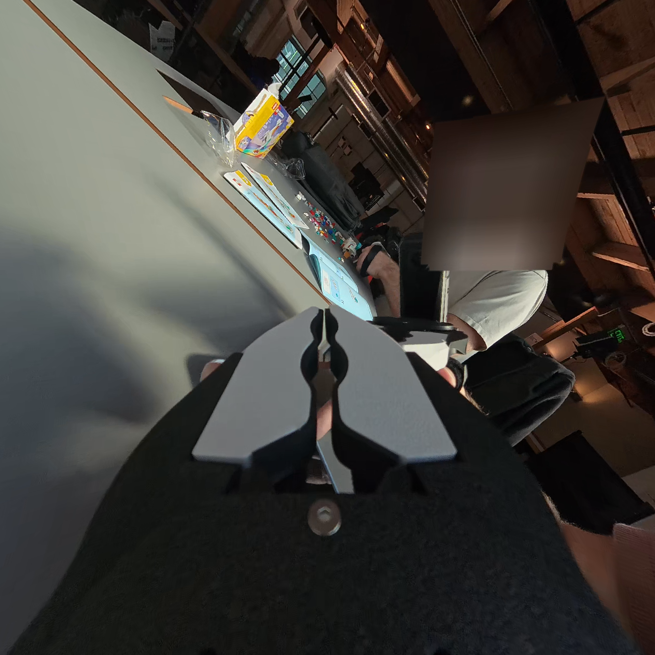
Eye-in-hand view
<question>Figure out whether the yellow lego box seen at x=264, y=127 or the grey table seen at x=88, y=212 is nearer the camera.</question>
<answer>Weighing the grey table seen at x=88, y=212 against the yellow lego box seen at x=264, y=127 for camera distance, the nearer is the grey table.</answer>
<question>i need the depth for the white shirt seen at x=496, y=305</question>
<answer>In this image, the depth of the white shirt seen at x=496, y=305 is roughly 69.5 cm.</answer>
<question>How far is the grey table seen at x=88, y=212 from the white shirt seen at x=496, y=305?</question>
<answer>A string stretched from the grey table seen at x=88, y=212 to the white shirt seen at x=496, y=305 would measure 77.8 cm.</answer>
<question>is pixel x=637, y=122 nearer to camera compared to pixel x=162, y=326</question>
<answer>no</answer>
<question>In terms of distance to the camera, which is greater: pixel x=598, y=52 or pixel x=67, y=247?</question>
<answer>Out of pixel x=598, y=52 and pixel x=67, y=247, the one further from the camera is pixel x=598, y=52.</answer>
